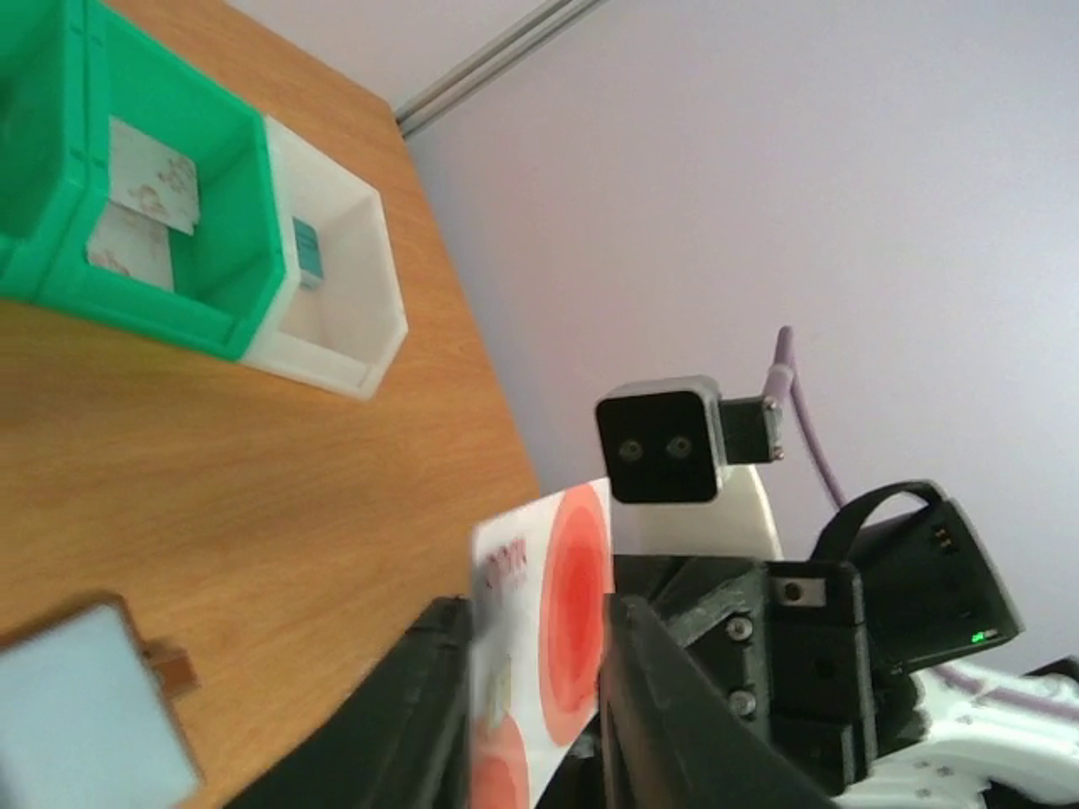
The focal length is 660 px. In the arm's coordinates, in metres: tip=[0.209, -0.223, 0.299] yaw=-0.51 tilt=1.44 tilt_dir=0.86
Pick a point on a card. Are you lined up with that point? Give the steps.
Card: pixel (515, 703)
Going straight down, the gripper lands at: (498, 647)
Offset right in the picture ≈ 0.010 m
Offset up in the picture ≈ -0.002 m
Picture right, in the arm's axes = (cos(yaw), sin(yaw)) = (cos(-0.51), sin(-0.51)) = (0.873, -0.488)
Picture up, in the arm's axes = (-sin(yaw), cos(yaw)) = (0.488, 0.873)
Move = offset right × picture right + offset up × picture up = 0.010 × (0.873, -0.488) + (-0.002) × (0.488, 0.873) = (0.008, -0.007) m
Target = tip + move = (0.209, -0.223) + (0.008, -0.007) = (0.217, -0.230) m
Length of the move = √(0.008² + (-0.007)²) = 0.011 m
Lined up (within 0.02 m)? 0.011 < 0.02, so yes
